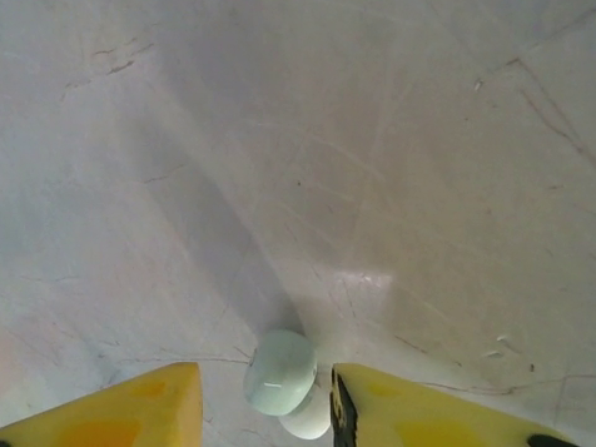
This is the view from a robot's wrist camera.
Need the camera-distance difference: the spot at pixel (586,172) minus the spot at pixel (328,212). roughly -25 mm
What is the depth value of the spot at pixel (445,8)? roughly 71 mm
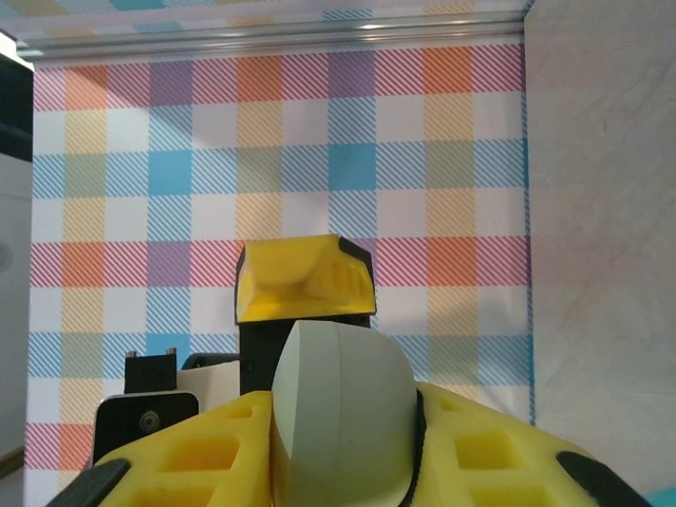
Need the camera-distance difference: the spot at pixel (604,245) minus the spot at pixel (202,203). roughly -327 mm
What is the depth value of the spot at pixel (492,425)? roughly 71 mm
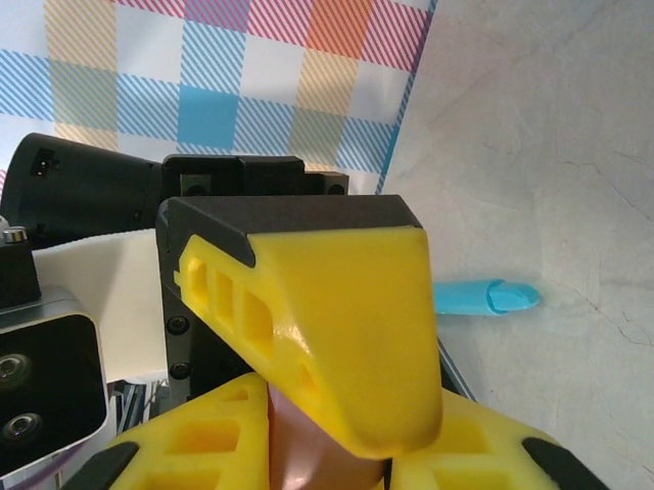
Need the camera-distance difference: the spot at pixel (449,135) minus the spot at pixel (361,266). roughly 420 mm
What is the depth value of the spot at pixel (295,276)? roughly 63 mm
